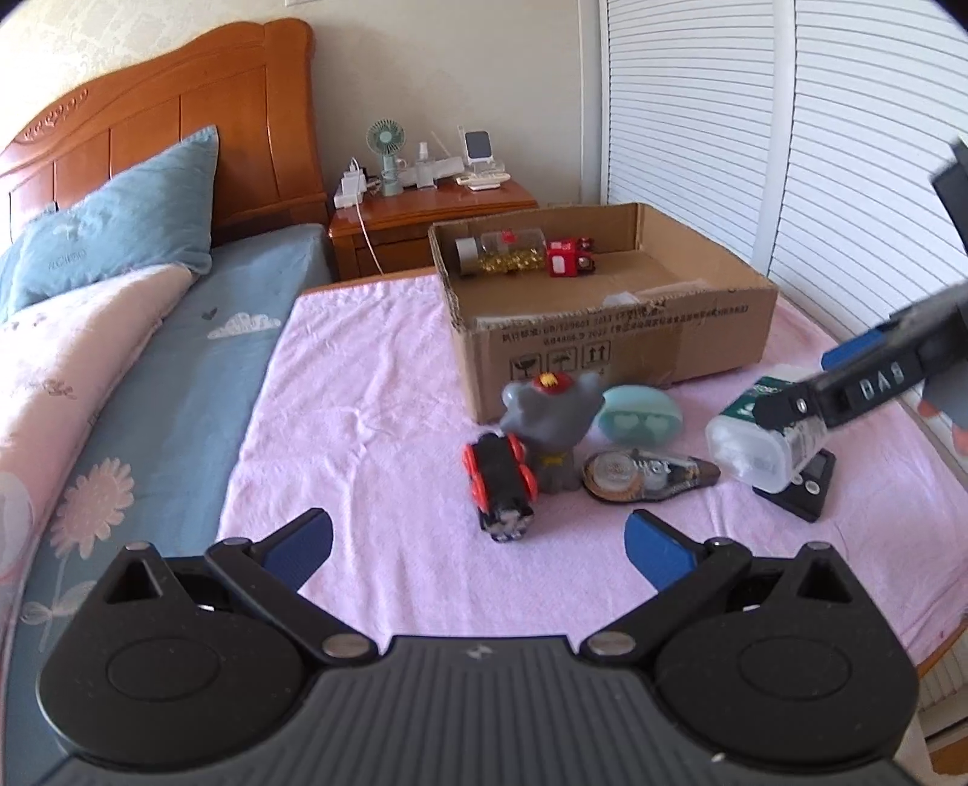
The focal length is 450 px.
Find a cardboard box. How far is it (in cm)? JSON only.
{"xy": [703, 315], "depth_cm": 27.9}
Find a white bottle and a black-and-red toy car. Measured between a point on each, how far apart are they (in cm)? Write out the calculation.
White bottle: pixel (757, 457), depth: about 22.0 cm
Black-and-red toy car: pixel (502, 481), depth: about 21.4 cm
Offset across the image: about 14.8 cm
Depth offset = 22.0 - 21.4 = 0.6 cm
Straight-line distance = sqrt(offset across the image^2 + depth offset^2) = sqrt(14.8^2 + 0.6^2) = 14.8 cm
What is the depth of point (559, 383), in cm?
22.8
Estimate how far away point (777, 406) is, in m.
0.182
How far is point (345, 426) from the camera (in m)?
0.314
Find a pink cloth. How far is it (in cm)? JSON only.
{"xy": [361, 427], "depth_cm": 31.3}
